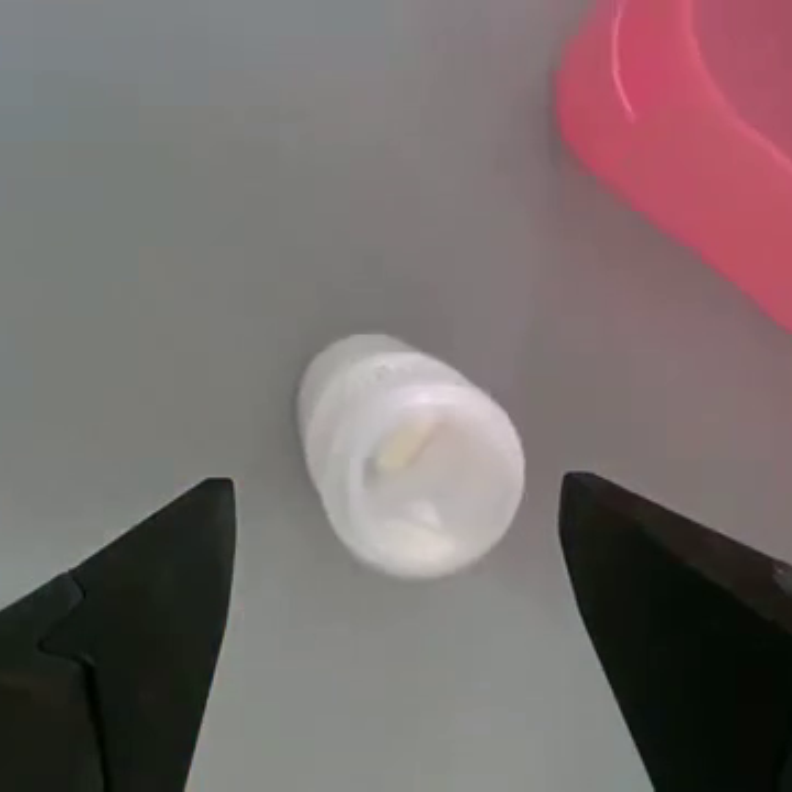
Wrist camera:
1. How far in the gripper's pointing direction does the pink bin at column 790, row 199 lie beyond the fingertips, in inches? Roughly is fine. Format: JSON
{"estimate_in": 2}
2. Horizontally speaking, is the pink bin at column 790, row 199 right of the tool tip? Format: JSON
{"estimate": true}
